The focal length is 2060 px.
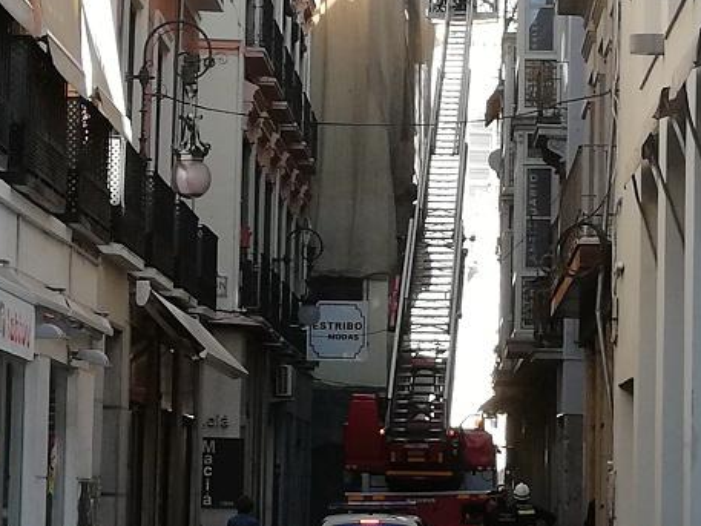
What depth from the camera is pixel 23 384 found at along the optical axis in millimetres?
17321

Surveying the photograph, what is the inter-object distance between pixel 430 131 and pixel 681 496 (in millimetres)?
48075

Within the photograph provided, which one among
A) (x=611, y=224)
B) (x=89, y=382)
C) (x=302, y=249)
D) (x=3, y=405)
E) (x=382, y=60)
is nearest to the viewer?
(x=3, y=405)

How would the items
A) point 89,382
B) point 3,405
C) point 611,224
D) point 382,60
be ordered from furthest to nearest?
point 382,60
point 611,224
point 89,382
point 3,405

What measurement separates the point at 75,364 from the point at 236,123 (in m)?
15.7

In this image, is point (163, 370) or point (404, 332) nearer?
point (163, 370)

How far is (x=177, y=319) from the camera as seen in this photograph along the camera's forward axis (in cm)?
2401

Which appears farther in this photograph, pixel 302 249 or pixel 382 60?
pixel 382 60

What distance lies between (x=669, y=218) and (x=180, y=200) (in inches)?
358

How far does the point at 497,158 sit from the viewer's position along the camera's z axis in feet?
206

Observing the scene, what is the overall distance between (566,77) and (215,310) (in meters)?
9.95

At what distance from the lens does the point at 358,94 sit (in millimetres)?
57197

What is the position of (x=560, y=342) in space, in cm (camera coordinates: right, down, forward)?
(380, 144, 3727)

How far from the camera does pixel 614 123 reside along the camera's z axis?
2549 cm

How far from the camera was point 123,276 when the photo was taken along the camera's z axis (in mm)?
22105

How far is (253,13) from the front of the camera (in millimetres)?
36116

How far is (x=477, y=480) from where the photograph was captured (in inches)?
1577

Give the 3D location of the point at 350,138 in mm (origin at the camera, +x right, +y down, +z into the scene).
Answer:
(1, -3440, 57296)

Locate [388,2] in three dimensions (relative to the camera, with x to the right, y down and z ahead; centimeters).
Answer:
(110, -748, 5947)

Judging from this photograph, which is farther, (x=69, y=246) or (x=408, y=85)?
(x=408, y=85)

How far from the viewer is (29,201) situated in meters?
16.4

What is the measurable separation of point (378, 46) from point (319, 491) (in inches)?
495

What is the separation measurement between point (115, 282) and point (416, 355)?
28.0 m
